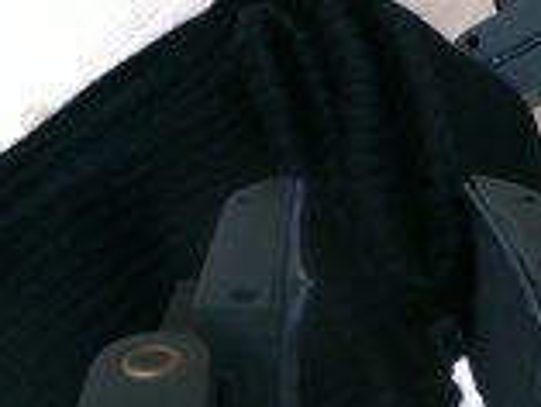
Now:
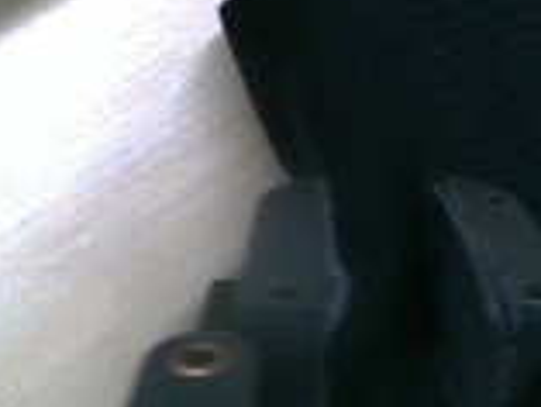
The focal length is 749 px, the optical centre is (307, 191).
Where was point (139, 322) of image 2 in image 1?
out of view
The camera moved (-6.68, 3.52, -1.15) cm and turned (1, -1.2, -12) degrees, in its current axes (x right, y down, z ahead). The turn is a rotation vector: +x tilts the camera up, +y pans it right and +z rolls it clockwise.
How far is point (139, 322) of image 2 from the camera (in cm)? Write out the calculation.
Same point in image 1: out of view, so can't triangulate
Depth ≈ 13.3 cm
